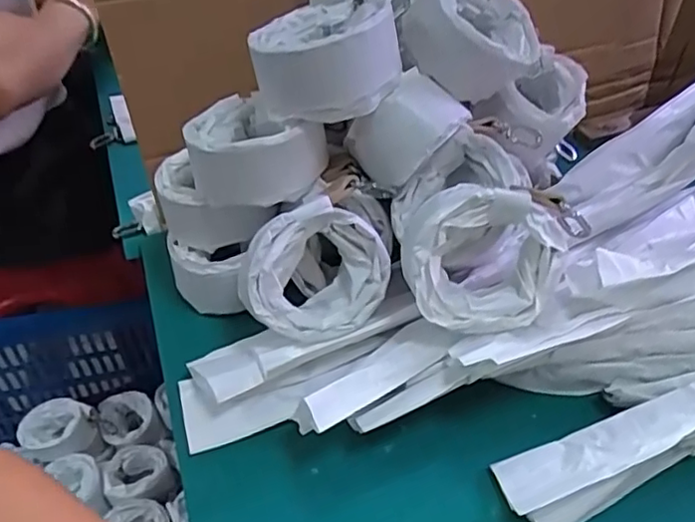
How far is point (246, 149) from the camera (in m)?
0.426
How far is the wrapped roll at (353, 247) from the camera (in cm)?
44.4
